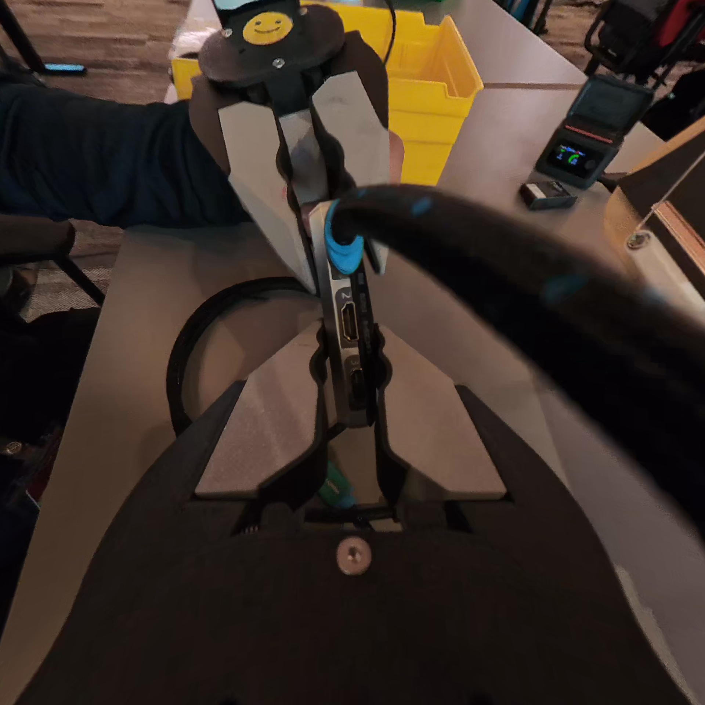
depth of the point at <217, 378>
Roughly 226 millimetres from the viewpoint.
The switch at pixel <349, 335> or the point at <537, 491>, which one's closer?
Looks like the point at <537, 491>.
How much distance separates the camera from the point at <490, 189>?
Depth: 374 millimetres.
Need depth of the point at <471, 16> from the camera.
That's 726 millimetres.
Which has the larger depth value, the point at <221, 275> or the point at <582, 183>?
The farther one is the point at <582, 183>.
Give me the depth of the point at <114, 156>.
Somewhere near 254 millimetres.
